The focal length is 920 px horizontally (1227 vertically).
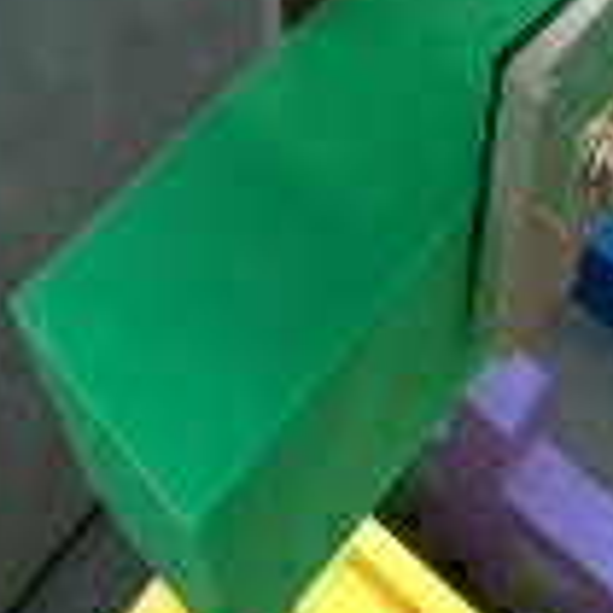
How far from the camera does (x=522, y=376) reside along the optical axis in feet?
1.257

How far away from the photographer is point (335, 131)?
0.462 ft

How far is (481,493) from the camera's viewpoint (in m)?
0.405

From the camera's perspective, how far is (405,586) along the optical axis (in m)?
0.388

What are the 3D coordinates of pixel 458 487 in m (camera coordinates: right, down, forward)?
(0.070, 0.063, 0.417)

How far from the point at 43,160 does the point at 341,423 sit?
363 mm

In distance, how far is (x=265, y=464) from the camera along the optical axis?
12.1 centimetres

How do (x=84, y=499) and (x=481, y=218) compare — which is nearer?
(x=481, y=218)

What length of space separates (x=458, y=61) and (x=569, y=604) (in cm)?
34.0

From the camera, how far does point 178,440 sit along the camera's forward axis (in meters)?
0.119

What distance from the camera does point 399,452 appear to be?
154 mm

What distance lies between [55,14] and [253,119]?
357mm

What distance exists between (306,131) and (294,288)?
22 millimetres

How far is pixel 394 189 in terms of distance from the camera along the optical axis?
13.5cm

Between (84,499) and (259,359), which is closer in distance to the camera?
(259,359)

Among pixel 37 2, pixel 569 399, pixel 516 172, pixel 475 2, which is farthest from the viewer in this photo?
pixel 569 399

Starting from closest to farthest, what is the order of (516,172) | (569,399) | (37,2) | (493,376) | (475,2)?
1. (516,172)
2. (475,2)
3. (493,376)
4. (37,2)
5. (569,399)

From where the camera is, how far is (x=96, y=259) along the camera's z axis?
0.130 meters

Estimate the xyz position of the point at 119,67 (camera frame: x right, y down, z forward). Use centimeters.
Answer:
(-9.6, -9.3, 48.6)

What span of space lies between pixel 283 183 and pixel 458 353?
0.132ft

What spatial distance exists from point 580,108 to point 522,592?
36.0 centimetres

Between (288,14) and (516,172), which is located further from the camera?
(288,14)

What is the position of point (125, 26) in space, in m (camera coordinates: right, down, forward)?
(-0.094, -0.109, 0.489)
